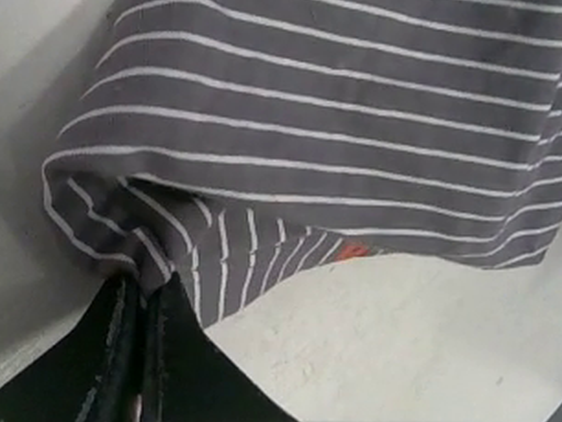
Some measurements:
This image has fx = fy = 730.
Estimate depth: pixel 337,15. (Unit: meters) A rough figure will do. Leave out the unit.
0.14
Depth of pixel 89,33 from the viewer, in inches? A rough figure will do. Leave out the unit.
5
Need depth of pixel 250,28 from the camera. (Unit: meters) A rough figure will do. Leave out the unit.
0.13
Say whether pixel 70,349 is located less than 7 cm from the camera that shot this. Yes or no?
No
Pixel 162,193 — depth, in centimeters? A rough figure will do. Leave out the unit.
14
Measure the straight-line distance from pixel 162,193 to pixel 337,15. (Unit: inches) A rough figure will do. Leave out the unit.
2
